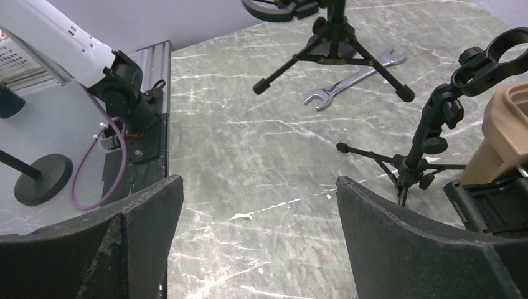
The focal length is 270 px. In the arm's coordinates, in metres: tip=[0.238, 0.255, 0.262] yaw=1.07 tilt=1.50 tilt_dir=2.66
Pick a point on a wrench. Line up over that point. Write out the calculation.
Wrench: pixel (325, 93)
Where the gripper would land: (300, 274)
Error right in the image ≈ 0.067 m
Error up in the image ≈ 0.314 m
Image right, in the arm's axes = (cos(yaw), sin(yaw)) = (cos(1.07), sin(1.07)) = (0.480, 0.877)
Image up, in the arm's axes = (-sin(yaw), cos(yaw)) = (-0.877, 0.480)
Move = error right × image right + error up × image up = 0.067 × (0.480, 0.877) + 0.314 × (-0.877, 0.480) = (-0.243, 0.209) m
Goal = tip + move = (0.238, 0.255) + (-0.243, 0.209) = (-0.005, 0.464) m
Distance to move = √((-0.243)² + 0.209²) = 0.321 m
Lined up to begin with (within 0.02 m)? 0.321 ≥ 0.02, so no
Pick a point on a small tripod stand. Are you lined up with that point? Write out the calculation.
Small tripod stand: pixel (480, 71)
Where the gripper would land: (300, 274)
Error right in the image ≈ 0.167 m
Error up in the image ≈ 0.101 m
Image right, in the arm's axes = (cos(yaw), sin(yaw)) = (cos(1.07), sin(1.07)) = (0.480, 0.877)
Image up, in the arm's axes = (-sin(yaw), cos(yaw)) = (-0.877, 0.480)
Move = error right × image right + error up × image up = 0.167 × (0.480, 0.877) + 0.101 × (-0.877, 0.480) = (-0.008, 0.195) m
Goal = tip + move = (0.238, 0.255) + (-0.008, 0.195) = (0.230, 0.450) m
Distance to move = √((-0.008)² + 0.195²) = 0.195 m
Lined up (within 0.02 m)? 0.195 ≥ 0.02, so no
